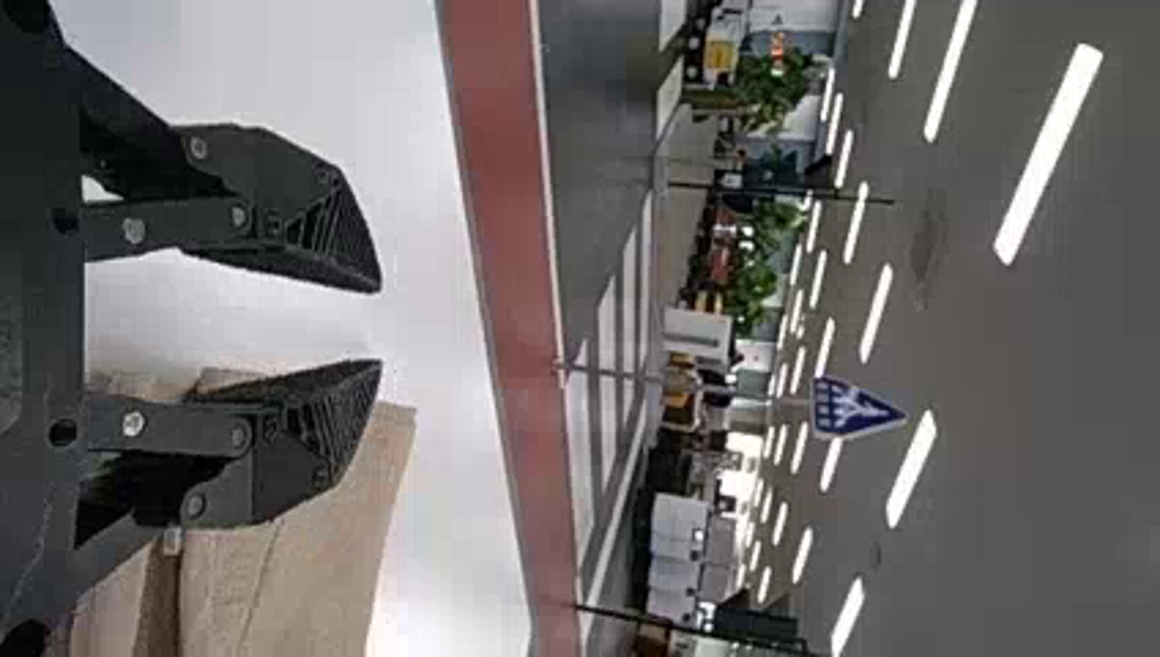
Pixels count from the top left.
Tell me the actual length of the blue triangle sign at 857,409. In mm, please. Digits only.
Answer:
414
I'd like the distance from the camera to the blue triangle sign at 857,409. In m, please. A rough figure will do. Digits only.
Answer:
3.20
